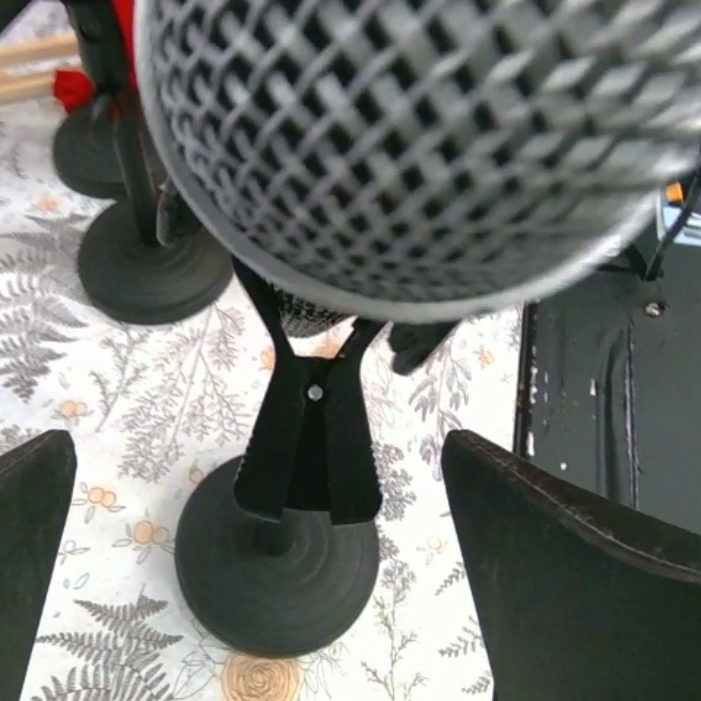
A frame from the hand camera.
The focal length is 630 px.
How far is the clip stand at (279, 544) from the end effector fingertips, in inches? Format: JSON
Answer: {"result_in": 7.7}
